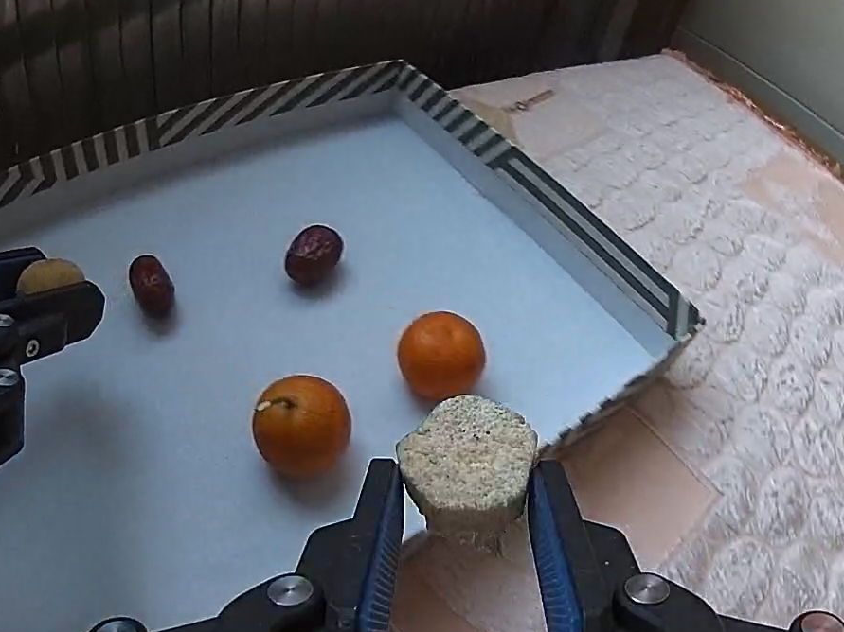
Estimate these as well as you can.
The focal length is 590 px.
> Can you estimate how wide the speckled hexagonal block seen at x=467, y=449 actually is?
Approx. 2.9 centimetres.
